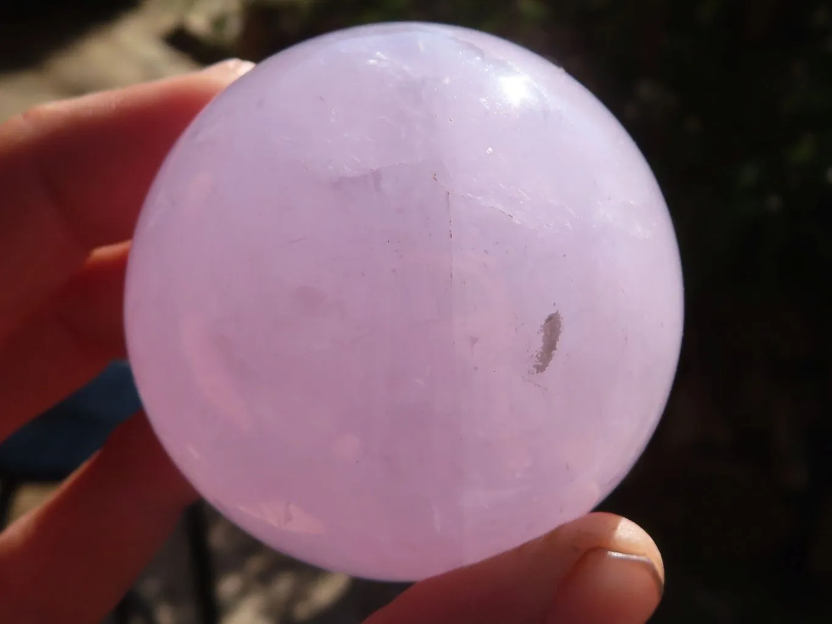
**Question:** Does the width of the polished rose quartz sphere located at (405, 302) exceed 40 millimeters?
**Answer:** Yes

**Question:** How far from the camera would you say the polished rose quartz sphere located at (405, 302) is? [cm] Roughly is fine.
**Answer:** Around 12 centimeters

